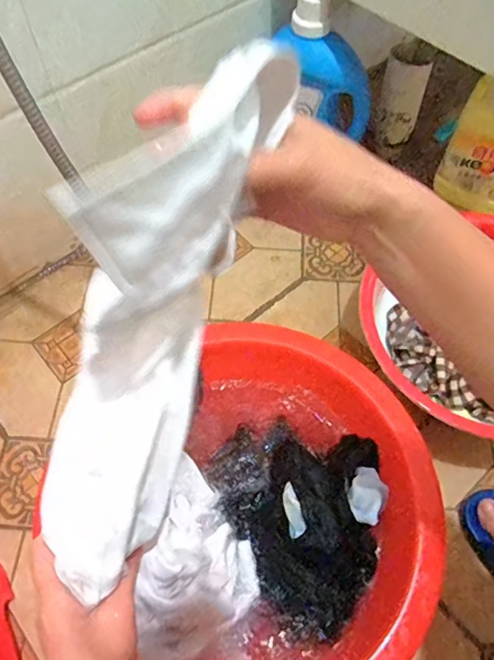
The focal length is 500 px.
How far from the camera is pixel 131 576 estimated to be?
34.0cm

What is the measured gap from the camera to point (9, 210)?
2.313ft

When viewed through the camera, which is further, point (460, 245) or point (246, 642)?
point (246, 642)

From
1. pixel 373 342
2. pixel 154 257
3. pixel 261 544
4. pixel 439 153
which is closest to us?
pixel 154 257

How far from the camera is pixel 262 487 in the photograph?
62.2 cm

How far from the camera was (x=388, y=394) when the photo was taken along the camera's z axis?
601 mm

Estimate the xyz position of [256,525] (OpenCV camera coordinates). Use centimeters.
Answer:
(1.2, 23.5, 60.2)

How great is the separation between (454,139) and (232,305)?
452 millimetres

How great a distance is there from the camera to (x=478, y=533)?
631mm

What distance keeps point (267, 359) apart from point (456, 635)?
39.9 cm

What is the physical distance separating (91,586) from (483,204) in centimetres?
82.9

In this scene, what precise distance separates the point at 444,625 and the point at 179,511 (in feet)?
1.136

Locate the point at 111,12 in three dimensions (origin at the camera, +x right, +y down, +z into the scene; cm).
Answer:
(-18.0, -42.0, 66.2)

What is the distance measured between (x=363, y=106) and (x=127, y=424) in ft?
2.351

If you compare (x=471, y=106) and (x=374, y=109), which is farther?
(x=374, y=109)

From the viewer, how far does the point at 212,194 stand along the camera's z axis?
20.8 cm

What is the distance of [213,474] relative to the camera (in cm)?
63.4

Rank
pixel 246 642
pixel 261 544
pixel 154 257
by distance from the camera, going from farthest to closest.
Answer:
pixel 261 544
pixel 246 642
pixel 154 257

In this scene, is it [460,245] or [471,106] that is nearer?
[460,245]

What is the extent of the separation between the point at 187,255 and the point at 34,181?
1.921ft

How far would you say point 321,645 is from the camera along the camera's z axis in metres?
0.532

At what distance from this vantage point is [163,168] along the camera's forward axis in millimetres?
181

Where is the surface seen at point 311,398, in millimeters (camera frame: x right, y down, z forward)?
(86, 91, 662)
